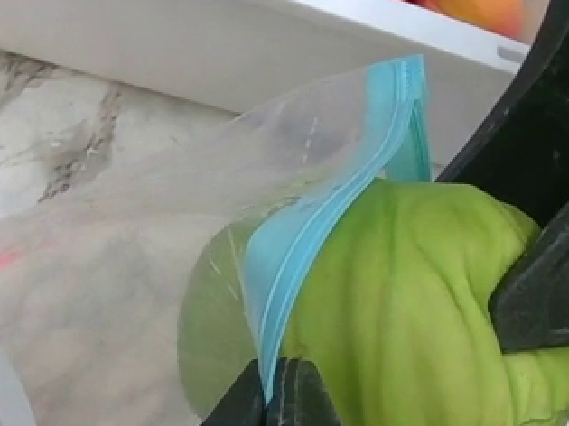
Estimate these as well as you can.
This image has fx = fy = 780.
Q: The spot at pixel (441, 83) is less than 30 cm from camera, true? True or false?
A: false
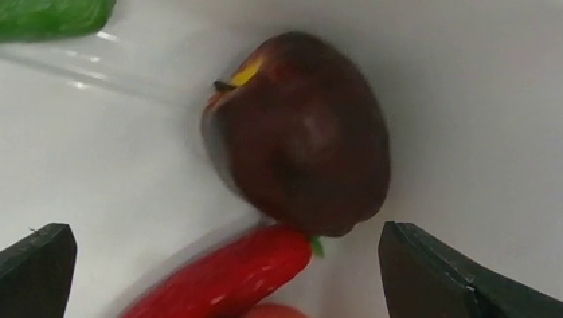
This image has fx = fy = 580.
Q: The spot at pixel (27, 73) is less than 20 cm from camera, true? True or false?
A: false
